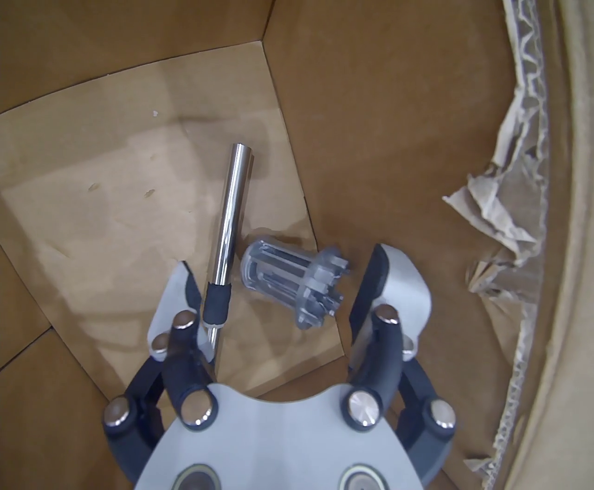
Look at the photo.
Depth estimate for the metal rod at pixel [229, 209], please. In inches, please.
approximately 6.2 inches
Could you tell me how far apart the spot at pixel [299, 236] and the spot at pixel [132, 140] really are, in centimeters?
approximately 13.6 centimeters
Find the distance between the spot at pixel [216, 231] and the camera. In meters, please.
approximately 0.170 meters
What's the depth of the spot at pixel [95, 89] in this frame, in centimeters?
approximately 12.9 centimeters
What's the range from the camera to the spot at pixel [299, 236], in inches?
approximately 7.5 inches
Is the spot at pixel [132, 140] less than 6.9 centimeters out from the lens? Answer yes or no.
no
